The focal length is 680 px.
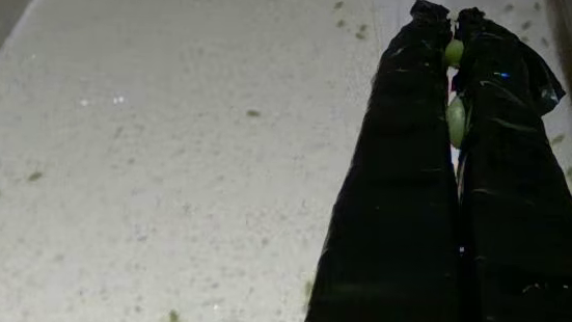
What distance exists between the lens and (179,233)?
38.4cm

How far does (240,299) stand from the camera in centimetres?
35.4

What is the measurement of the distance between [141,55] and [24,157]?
103 millimetres

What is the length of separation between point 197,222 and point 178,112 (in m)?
0.09

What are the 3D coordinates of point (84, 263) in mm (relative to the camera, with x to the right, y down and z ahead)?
(-104, 53, 381)

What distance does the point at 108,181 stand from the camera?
0.41 metres

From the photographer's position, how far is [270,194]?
1.293ft

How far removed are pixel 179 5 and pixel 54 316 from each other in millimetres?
250

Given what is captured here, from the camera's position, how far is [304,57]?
1.520 feet

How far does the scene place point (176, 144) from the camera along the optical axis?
0.43m

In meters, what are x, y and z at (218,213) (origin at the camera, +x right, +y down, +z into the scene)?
(-0.036, 0.029, 0.390)

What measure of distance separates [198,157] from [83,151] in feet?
0.24

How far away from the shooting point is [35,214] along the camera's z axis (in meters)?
0.41

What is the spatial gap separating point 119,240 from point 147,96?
110 mm

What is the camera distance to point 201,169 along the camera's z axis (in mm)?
412

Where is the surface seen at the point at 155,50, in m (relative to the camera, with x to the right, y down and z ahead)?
(-0.090, -0.078, 0.486)

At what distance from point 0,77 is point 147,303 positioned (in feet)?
0.71

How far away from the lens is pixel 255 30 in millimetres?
490
